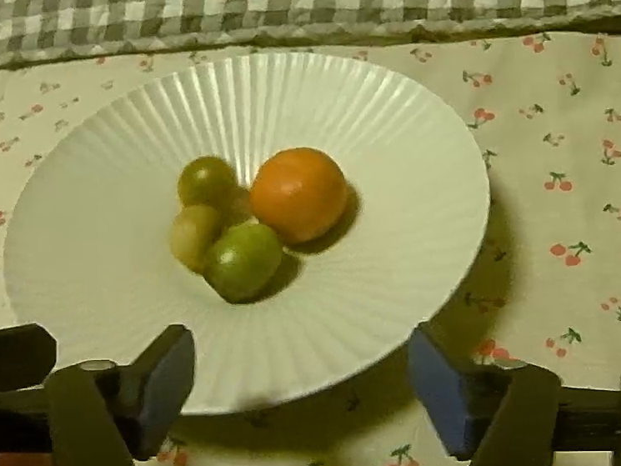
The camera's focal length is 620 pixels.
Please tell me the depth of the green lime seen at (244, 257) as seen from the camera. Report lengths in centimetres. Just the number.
25.2
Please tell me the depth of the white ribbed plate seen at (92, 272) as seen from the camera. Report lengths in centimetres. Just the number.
26.0
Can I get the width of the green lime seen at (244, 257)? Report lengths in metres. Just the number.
0.034
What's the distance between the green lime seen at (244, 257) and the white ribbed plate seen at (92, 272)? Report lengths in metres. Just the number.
0.069
